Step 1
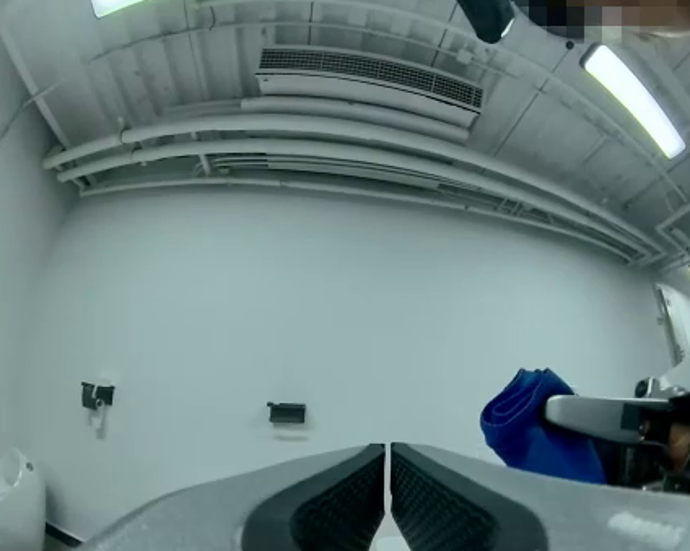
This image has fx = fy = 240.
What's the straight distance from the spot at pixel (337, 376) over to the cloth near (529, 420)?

1.17 m

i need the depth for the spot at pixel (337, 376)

1.20 m

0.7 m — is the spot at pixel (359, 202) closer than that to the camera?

No

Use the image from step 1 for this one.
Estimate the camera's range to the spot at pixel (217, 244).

1.55 m

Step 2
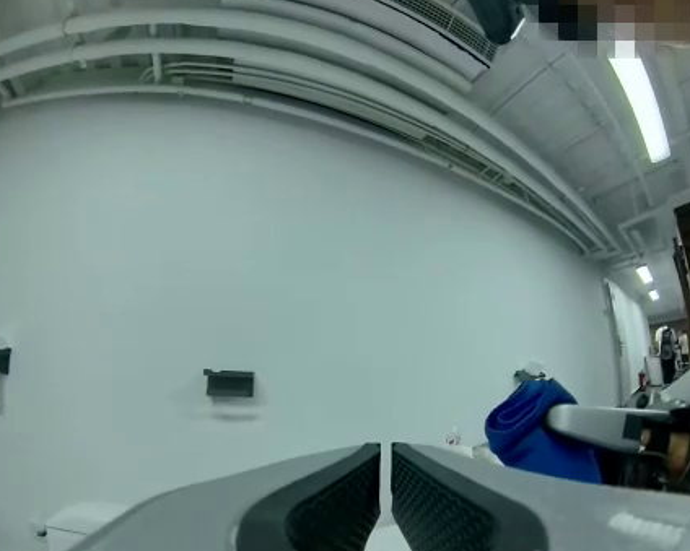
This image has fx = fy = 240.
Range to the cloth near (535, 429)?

0.12 m

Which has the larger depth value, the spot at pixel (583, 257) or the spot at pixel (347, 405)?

The spot at pixel (583, 257)

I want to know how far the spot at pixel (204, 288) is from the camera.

0.95 m

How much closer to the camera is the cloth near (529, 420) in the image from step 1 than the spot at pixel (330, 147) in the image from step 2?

1.31 m

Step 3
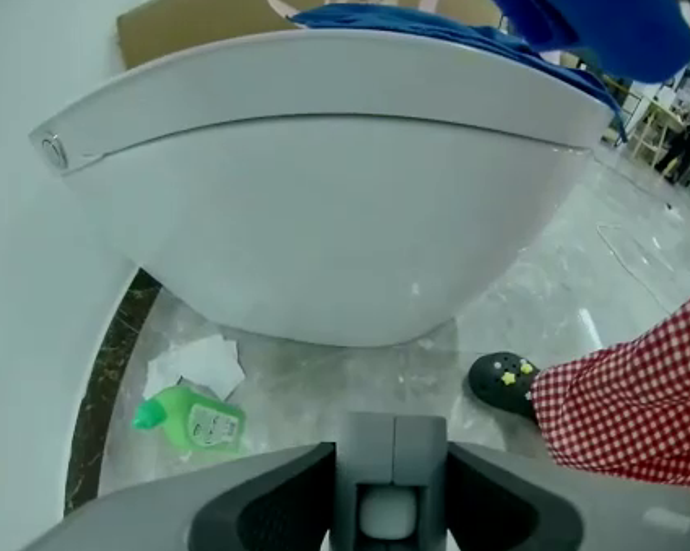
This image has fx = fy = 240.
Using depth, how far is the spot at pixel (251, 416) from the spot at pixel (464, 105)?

0.56 m

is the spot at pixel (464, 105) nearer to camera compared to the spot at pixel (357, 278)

Yes

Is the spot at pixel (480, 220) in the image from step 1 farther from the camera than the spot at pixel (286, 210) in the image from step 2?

Yes

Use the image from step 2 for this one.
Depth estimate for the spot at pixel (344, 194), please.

1.34 m

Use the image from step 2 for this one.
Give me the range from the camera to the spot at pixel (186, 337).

0.87 m

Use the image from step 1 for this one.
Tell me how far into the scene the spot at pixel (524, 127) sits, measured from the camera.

1.43 m

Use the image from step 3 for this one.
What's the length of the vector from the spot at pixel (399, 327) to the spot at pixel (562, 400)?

0.31 m

